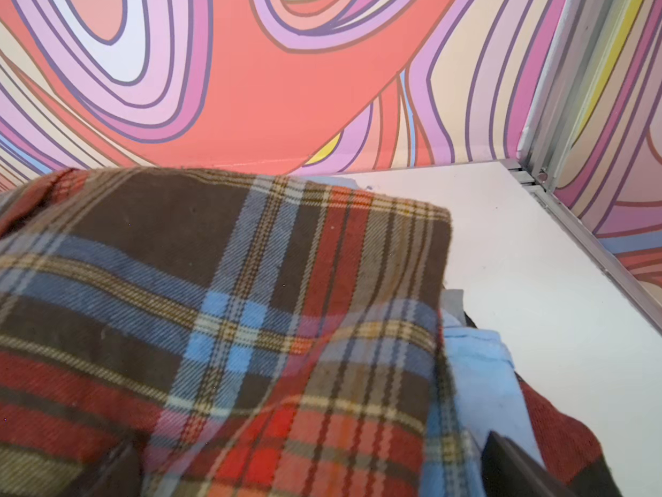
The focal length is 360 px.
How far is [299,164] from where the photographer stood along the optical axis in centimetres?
43.6

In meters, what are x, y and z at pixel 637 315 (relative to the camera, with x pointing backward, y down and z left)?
(-0.263, 0.045, -0.217)

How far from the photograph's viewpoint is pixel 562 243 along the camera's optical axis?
1.047 ft

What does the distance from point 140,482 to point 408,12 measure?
0.40 meters

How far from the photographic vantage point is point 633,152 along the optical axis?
0.34m

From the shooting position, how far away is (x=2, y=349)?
0.238 feet

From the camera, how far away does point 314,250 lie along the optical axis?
116 mm

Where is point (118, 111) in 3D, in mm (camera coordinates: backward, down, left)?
(-382, -138, 231)

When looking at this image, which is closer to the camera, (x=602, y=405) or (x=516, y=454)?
(x=516, y=454)

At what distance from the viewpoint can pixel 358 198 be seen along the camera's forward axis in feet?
0.41

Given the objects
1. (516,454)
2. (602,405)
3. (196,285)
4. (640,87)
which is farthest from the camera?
(640,87)

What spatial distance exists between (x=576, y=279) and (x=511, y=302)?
6.0 cm

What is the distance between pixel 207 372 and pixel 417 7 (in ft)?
1.24

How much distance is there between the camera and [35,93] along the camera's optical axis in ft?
1.20

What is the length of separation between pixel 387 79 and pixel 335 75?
56mm

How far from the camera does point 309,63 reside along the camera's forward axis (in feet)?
1.23

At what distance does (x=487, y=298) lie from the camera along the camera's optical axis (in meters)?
0.28

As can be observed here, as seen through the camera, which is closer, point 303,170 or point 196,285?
point 196,285

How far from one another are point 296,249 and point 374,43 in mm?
324

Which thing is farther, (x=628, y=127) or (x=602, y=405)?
(x=628, y=127)

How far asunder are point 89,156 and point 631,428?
1.723ft

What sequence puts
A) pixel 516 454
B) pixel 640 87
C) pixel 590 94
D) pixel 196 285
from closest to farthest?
1. pixel 516 454
2. pixel 196 285
3. pixel 640 87
4. pixel 590 94

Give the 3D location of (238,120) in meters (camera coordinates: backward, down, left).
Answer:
(-0.400, -0.133, 0.105)
